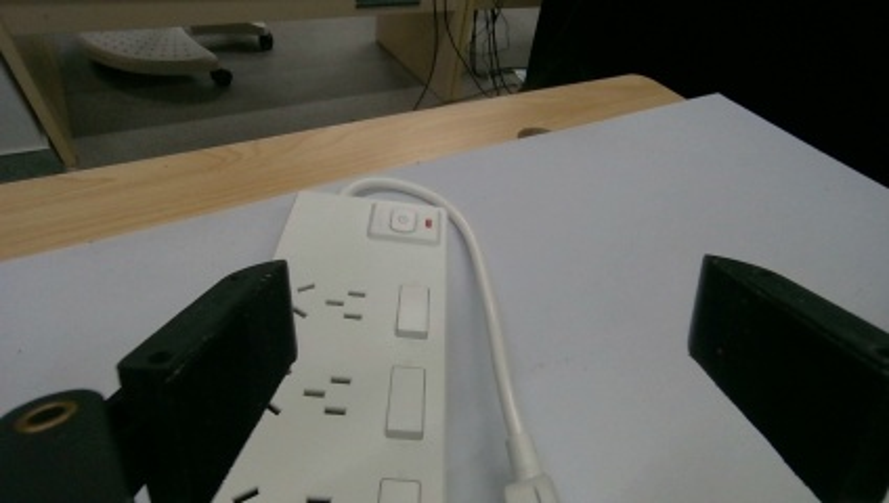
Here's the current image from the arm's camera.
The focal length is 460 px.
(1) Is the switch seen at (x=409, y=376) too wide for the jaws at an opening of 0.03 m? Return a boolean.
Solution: false
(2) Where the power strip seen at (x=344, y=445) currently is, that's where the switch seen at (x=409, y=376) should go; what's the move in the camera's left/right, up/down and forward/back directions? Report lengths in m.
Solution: left by 0.022 m, down by 0.019 m, back by 0.022 m
